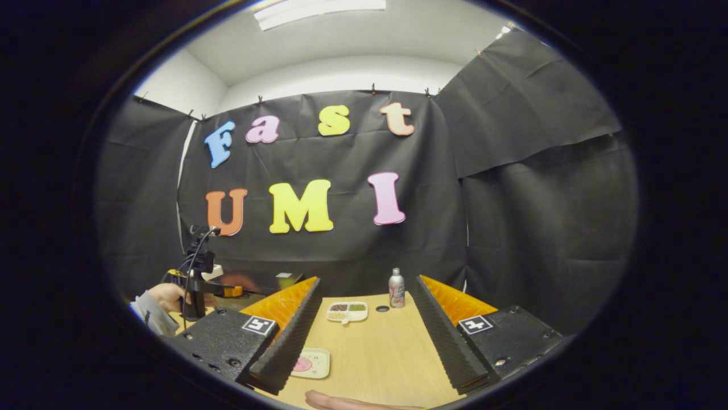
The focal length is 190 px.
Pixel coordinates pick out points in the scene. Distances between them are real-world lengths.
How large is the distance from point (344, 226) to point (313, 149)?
20.58 inches

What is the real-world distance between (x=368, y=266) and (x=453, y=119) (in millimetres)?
1089

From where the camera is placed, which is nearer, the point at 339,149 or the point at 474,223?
the point at 474,223

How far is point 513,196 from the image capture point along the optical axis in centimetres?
55.9

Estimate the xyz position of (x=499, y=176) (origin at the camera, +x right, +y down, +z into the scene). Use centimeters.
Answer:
(57.7, -16.0, 63.0)

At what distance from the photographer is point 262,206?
90.8 cm

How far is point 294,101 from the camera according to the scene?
0.98 meters

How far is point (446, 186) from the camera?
0.94 metres

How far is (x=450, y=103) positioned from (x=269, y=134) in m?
1.17

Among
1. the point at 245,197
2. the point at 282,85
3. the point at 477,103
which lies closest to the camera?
the point at 477,103

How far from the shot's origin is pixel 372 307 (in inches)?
25.75

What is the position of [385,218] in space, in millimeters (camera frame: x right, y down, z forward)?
(105, 54, 936)

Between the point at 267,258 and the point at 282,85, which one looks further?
the point at 282,85

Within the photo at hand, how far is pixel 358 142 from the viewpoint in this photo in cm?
99.3

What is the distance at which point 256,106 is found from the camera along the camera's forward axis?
0.94 metres

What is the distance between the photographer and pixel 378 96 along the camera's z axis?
1.05m

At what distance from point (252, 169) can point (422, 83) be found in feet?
5.66

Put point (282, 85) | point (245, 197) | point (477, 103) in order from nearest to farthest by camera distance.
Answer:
point (477, 103)
point (245, 197)
point (282, 85)

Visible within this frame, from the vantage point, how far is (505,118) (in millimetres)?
519

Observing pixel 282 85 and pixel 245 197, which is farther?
pixel 282 85

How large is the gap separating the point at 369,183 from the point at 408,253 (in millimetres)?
464

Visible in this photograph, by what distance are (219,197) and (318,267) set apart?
787mm

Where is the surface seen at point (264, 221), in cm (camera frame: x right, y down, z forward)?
(-55.6, 7.9, 90.1)
